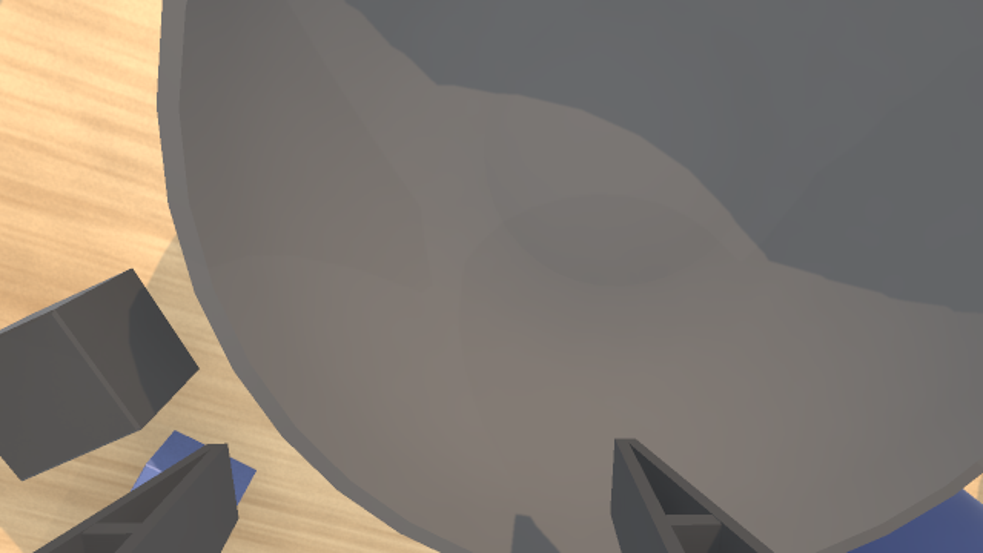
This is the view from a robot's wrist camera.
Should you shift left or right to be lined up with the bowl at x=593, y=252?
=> Right
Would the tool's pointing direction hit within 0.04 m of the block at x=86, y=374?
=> No
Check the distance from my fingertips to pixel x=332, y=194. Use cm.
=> 5.6 cm
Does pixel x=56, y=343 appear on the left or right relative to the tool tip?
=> Left
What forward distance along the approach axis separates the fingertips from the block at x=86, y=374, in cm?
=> 2.2 cm
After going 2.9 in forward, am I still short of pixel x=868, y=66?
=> No
